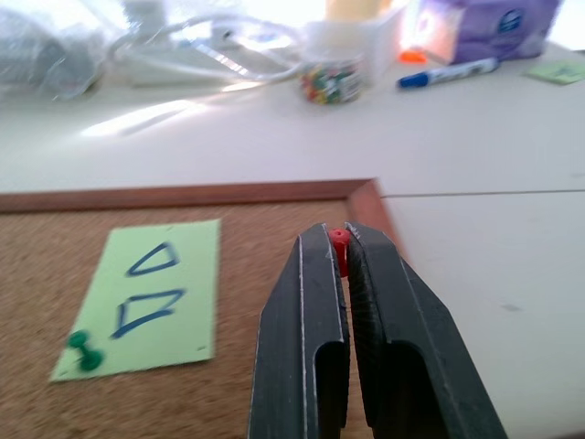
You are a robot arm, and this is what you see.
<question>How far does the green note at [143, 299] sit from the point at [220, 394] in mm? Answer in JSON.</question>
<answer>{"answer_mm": 57}</answer>
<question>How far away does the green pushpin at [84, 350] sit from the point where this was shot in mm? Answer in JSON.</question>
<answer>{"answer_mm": 131}</answer>
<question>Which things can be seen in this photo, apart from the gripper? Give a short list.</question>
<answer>Pushpins, green notes, cork board, marker, jar, purple packet</answer>
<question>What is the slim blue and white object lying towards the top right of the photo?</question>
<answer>A marker pen</answer>
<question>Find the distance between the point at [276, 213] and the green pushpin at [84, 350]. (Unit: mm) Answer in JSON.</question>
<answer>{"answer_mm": 110}</answer>
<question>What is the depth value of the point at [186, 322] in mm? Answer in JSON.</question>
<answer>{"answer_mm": 144}</answer>
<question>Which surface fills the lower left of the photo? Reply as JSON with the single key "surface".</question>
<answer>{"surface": "cork board"}</answer>
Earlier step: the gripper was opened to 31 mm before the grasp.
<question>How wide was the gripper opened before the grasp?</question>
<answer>The gripper was opened to 31 mm.</answer>
